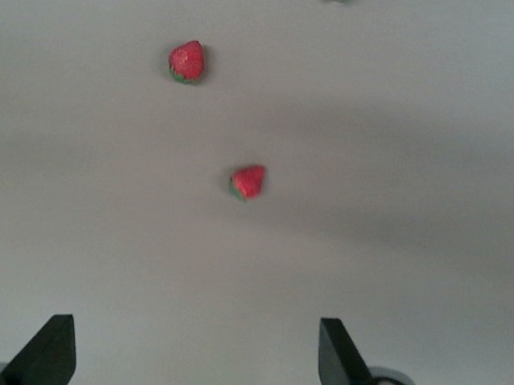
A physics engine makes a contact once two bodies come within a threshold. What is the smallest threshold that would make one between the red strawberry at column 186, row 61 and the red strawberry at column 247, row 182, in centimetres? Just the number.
9.7
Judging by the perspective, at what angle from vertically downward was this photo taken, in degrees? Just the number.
25
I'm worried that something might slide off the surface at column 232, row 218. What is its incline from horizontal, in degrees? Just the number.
0
